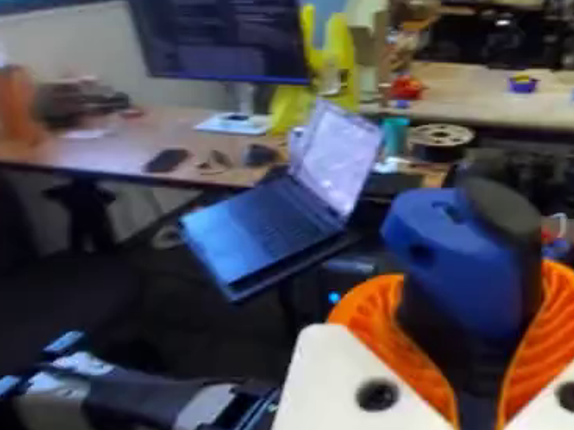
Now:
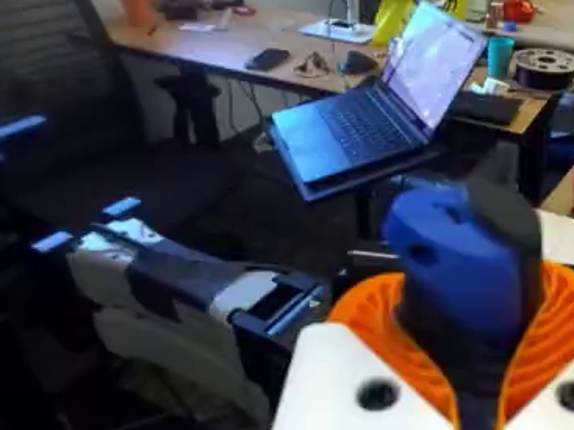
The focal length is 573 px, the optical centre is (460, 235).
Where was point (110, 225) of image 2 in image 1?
[56, 362]
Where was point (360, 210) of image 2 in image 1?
[284, 304]
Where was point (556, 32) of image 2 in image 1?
[443, 105]
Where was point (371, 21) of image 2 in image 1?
[266, 110]
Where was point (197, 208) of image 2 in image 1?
[103, 321]
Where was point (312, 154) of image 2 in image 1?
[230, 254]
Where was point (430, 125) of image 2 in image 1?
[344, 212]
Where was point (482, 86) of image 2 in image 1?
[384, 165]
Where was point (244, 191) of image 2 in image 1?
[148, 293]
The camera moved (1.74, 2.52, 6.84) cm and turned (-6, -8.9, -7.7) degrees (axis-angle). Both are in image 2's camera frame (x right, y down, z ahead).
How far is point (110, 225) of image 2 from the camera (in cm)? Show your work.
Match in image 1: (56, 362)
Lens distortion: small
With the camera's turn undone = (56, 362) rotated by (6, 8.9, 7.7) degrees = (173, 248)
Shift in x = 173 - 110 = 63 px
Pixels from centre = 173 - 460 = -287 px
Depth = (focal length * move right - pixels from centre * move ahead) / shift = (573 * 1.74 - (-287) * 6.84) / 63 = (997.02 - (-1963.08)) / 63 = 2960.1 / 63 = 47.0 cm
